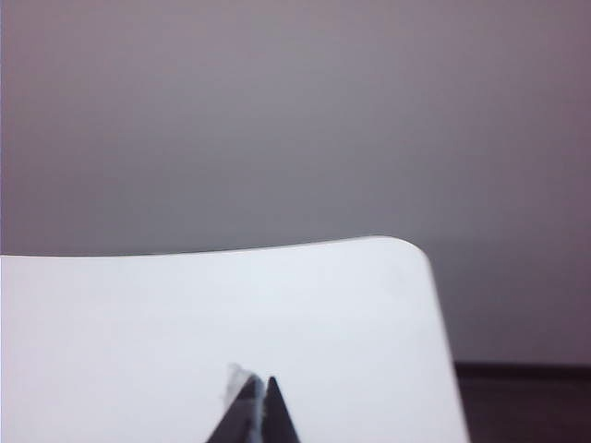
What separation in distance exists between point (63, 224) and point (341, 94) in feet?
2.26

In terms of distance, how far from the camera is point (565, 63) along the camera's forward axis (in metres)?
0.65

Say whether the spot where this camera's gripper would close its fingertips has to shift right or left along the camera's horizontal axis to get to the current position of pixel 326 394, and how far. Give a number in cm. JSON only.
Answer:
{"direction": "right", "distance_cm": 2.9}

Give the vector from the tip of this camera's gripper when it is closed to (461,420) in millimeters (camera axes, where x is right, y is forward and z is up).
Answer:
(125, 209, -108)

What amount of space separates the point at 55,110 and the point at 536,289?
41.24 inches

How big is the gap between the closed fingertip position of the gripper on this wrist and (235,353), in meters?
0.30

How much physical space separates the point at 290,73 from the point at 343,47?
97mm

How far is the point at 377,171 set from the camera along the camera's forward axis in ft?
2.61

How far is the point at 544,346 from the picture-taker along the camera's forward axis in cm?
102.6

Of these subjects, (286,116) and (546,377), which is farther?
(546,377)

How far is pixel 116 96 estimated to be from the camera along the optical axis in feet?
2.50

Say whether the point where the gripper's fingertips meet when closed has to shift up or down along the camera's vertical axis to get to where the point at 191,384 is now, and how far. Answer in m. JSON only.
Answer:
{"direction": "down", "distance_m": 0.101}

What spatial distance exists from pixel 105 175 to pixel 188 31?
1.164 ft

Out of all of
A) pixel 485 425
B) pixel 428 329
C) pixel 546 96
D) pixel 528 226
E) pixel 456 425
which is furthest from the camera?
pixel 485 425

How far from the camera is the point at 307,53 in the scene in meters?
0.69

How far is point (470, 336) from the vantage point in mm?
1033

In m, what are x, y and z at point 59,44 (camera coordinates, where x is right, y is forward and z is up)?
(-0.414, 0.722, 0.301)

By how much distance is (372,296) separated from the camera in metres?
0.42

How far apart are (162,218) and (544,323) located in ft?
2.96

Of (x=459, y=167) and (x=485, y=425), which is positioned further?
(x=485, y=425)

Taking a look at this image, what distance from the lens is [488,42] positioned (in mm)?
650

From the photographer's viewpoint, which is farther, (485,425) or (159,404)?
(485,425)

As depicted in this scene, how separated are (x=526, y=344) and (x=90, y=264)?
0.99 m

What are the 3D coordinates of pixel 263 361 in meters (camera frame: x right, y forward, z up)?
(-0.033, 0.368, -0.124)

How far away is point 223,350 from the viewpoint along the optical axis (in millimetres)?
383

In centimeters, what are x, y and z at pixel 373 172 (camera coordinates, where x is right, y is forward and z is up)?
(13.8, 79.5, 9.1)

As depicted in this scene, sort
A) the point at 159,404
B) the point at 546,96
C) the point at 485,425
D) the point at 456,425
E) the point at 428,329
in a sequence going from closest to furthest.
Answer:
the point at 456,425, the point at 159,404, the point at 428,329, the point at 546,96, the point at 485,425
